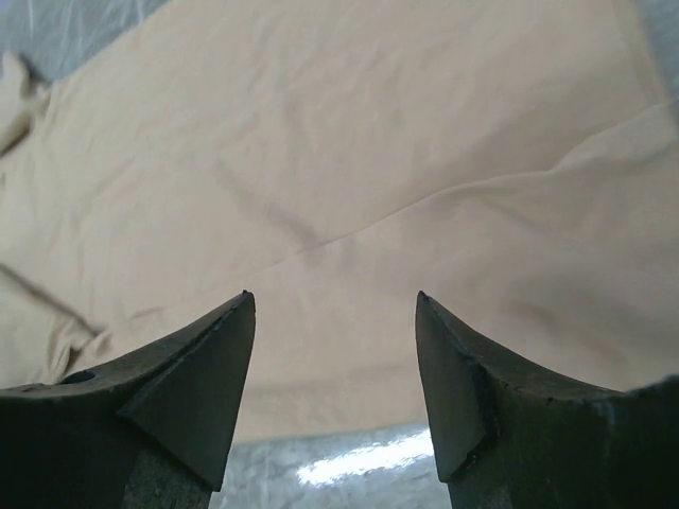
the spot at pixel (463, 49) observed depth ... 22.3 cm
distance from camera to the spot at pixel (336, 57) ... 25.6 cm
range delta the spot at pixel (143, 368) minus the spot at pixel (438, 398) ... -2.7 cm
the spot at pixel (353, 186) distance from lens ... 24.8 cm
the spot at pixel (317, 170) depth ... 25.9 cm
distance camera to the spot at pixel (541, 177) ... 20.5 cm
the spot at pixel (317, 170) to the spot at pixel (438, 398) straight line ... 18.1 cm
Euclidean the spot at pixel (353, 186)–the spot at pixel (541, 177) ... 10.2 cm
